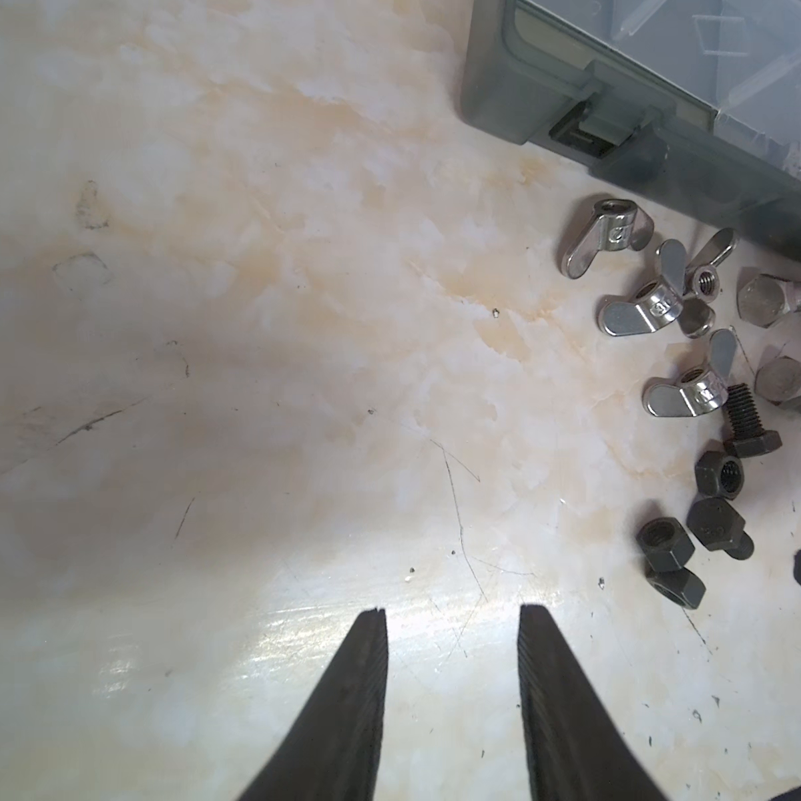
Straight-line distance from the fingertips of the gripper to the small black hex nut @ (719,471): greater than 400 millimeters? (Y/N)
N.
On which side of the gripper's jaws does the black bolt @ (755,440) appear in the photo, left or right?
Right.
